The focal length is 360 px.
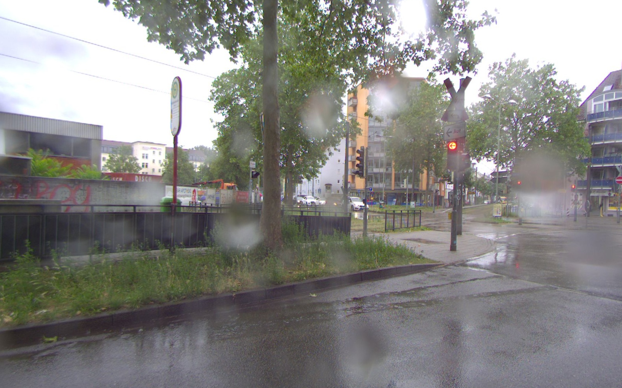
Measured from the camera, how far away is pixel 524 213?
120 ft

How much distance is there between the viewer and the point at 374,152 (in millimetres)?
66895

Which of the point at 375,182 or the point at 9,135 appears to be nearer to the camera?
the point at 9,135

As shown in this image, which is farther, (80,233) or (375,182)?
(375,182)

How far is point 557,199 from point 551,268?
57.9 m

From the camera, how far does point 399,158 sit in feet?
181

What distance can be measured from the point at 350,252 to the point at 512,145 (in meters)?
37.7

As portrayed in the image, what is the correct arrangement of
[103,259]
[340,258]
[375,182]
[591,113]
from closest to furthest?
[103,259] < [340,258] < [591,113] < [375,182]

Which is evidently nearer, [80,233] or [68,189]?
[80,233]

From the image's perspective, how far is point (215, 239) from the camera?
623 cm

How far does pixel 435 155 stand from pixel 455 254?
2.96m

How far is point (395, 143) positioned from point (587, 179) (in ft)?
82.5

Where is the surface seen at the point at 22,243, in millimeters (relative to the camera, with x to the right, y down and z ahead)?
(-4597, 752, 5760)

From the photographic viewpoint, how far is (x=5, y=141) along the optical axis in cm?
2131

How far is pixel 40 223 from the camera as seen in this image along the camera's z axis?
5.93 m

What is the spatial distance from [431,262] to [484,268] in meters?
1.08

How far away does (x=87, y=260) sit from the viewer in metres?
6.02

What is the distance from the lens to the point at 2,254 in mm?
5607

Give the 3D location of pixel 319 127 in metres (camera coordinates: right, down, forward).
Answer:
(0.73, -5.32, 29.99)

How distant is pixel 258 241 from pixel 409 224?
13488mm

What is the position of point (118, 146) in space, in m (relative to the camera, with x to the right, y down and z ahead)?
(-29.28, -7.03, 55.24)

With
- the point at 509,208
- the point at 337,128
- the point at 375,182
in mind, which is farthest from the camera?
the point at 375,182

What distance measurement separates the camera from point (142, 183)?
18.5 m
